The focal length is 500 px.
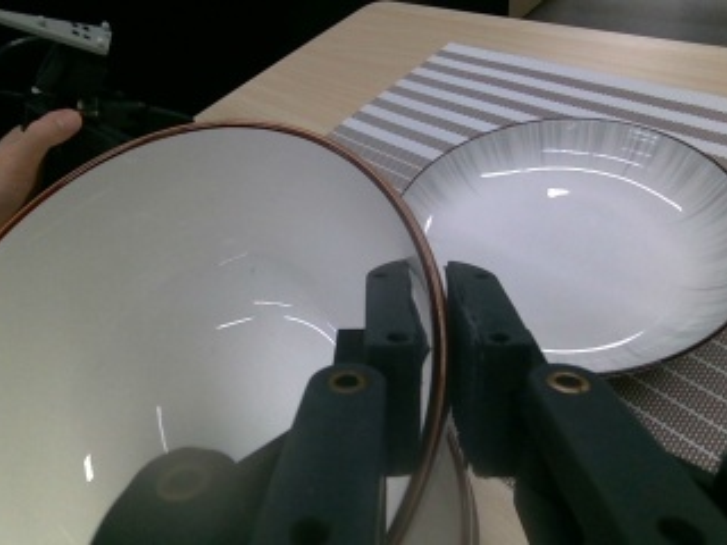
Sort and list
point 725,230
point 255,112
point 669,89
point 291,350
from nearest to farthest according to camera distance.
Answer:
point 291,350 < point 725,230 < point 669,89 < point 255,112

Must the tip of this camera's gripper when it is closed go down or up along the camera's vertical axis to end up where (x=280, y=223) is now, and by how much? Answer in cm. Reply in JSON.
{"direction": "up", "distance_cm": 2.3}

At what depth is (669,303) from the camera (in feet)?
0.759

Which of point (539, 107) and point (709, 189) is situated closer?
point (709, 189)

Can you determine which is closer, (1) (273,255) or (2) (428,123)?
(1) (273,255)

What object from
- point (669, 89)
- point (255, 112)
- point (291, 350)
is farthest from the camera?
point (255, 112)

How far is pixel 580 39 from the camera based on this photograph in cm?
42.1

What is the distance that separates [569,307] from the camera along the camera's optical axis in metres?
0.247

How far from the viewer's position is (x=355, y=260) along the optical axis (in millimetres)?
164

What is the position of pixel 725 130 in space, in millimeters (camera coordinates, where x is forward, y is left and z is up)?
(306, -233, 92)

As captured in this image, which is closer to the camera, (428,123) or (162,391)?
(162,391)

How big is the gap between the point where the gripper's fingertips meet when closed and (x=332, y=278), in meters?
0.065

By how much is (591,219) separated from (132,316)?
0.796 feet

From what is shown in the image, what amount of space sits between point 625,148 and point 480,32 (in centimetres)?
25.3

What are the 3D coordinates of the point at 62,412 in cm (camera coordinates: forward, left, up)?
(17.4, 10.4, -4.8)

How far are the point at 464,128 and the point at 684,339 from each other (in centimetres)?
23.2

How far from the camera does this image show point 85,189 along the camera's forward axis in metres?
0.175

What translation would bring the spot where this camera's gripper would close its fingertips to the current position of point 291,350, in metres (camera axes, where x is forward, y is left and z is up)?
(0.068, 0.039, -0.022)

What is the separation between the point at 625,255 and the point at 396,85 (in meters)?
0.273

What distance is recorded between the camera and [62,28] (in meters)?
0.350

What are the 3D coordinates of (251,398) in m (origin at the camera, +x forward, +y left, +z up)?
(0.180, 0.040, -0.046)

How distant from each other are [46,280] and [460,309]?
0.157 meters

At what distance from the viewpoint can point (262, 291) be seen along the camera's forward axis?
0.185 m

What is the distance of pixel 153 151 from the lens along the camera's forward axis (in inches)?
6.79

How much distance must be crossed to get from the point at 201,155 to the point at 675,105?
0.327 meters

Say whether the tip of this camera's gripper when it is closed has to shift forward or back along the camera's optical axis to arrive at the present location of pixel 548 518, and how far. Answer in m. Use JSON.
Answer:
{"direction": "back", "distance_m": 0.046}

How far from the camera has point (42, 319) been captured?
177mm
